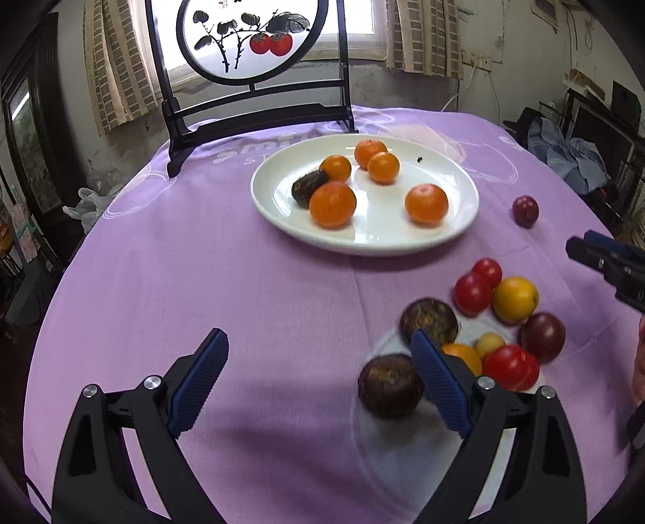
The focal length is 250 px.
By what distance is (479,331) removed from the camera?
0.157 metres

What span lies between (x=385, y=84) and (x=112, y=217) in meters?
1.087

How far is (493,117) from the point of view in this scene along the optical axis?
0.880 metres

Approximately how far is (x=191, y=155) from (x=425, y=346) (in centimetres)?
53.1

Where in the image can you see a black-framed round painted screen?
(250, 40)

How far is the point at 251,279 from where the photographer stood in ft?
0.681

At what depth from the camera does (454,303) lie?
0.176m

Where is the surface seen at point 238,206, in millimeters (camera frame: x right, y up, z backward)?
(-96, 71, -281)

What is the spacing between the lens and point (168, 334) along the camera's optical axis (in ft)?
0.570

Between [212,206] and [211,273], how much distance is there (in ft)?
0.370

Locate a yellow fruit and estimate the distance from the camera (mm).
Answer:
(515, 300), 140 mm

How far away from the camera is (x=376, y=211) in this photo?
0.250 m

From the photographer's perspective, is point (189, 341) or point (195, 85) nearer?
point (189, 341)

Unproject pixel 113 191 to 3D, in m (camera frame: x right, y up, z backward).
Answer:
(-1.076, 0.390, -0.923)

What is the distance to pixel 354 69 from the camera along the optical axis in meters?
0.789

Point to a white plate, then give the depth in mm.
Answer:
[464,218], 203 mm

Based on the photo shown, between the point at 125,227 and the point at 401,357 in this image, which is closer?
the point at 401,357

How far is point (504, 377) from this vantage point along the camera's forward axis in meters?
0.100

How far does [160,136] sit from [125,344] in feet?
3.782

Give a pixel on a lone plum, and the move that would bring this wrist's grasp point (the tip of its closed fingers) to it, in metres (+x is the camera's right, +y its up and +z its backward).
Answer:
(525, 211), offset (0.250, 0.101, -0.087)

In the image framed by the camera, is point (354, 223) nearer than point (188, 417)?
No

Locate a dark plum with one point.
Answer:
(542, 337)
